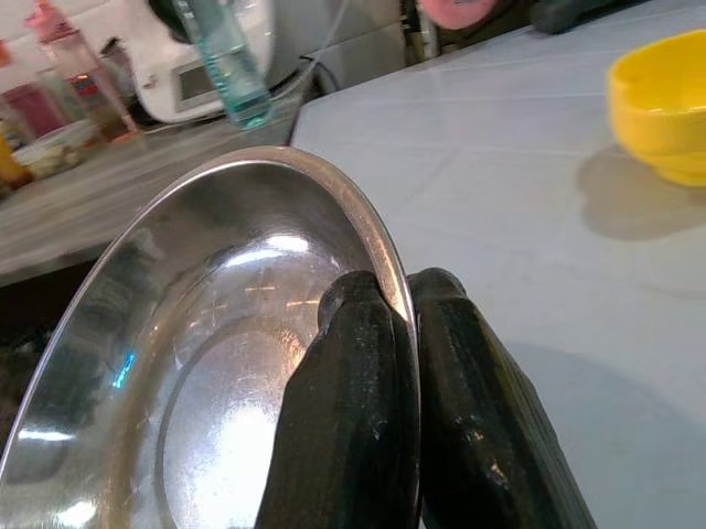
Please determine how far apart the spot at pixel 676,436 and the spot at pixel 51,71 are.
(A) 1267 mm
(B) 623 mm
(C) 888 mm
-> A
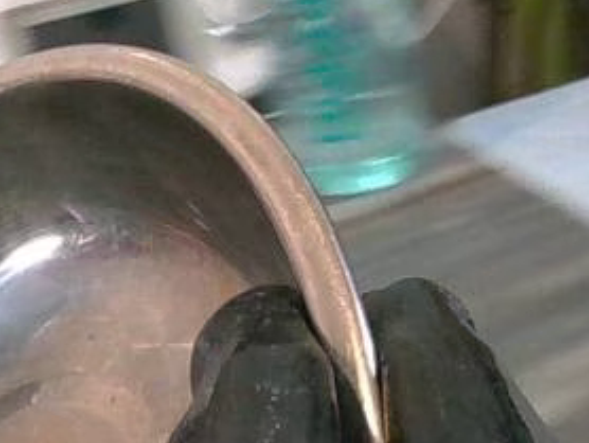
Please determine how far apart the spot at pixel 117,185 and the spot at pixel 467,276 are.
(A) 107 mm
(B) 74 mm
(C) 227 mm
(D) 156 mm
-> C
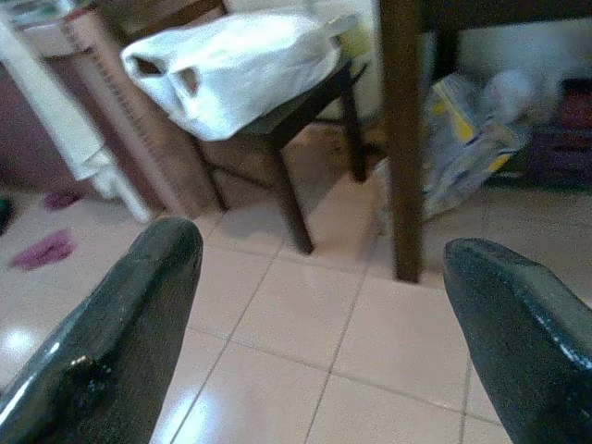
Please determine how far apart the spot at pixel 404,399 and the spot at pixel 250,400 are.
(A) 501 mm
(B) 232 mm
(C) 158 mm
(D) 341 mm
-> D
